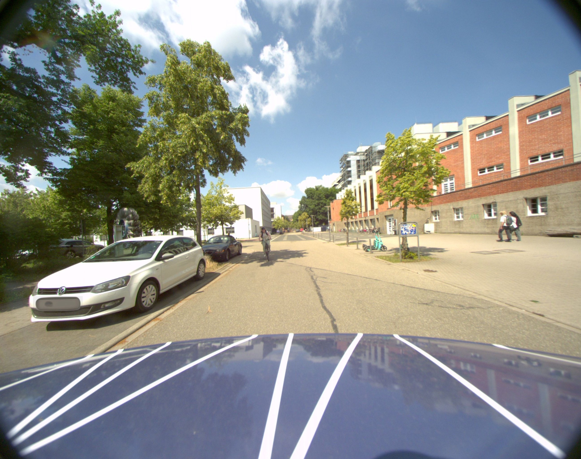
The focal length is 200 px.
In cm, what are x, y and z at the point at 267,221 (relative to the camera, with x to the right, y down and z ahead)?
(-933, -392, 7775)

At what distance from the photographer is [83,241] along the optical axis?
14.8 m

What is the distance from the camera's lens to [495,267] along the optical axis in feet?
22.8

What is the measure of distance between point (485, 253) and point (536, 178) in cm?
873

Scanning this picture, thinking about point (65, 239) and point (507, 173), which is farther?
point (507, 173)

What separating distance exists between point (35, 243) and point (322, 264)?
38.4 feet

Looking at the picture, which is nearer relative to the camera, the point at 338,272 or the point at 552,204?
the point at 338,272

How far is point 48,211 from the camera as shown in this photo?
25.4m

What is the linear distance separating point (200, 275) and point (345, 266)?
5.80 meters

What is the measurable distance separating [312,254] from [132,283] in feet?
33.8

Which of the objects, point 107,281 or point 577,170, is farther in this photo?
point 577,170

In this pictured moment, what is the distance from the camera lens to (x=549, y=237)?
1197 cm

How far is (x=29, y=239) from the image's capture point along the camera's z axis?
8014 mm

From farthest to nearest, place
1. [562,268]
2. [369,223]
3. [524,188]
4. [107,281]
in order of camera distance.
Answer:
[369,223]
[524,188]
[562,268]
[107,281]

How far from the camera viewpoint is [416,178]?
342 inches

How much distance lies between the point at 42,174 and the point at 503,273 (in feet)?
75.4

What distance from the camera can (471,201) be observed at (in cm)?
1768

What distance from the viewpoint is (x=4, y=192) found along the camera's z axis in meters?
47.6

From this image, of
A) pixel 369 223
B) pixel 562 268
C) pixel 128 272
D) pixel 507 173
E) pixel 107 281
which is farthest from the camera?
pixel 369 223

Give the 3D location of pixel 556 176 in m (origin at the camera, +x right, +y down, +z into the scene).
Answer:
(15.55, -3.28, 11.99)

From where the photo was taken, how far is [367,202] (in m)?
45.8

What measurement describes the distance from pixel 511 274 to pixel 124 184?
21.1 m

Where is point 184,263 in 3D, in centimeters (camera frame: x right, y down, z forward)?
(-284, 85, 541)
